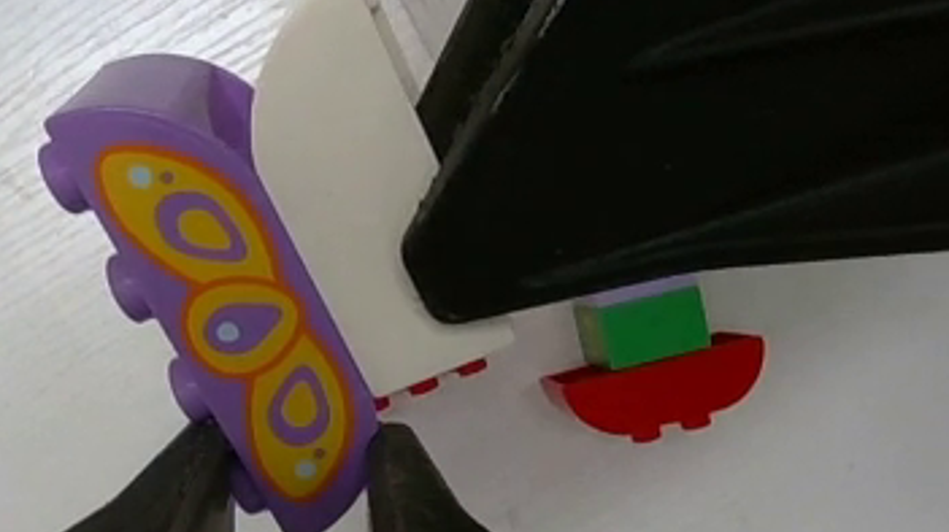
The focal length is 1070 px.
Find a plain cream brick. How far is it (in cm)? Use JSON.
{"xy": [333, 184], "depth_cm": 12.1}
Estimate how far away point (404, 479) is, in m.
0.118
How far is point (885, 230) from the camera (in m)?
0.102
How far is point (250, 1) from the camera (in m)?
0.342
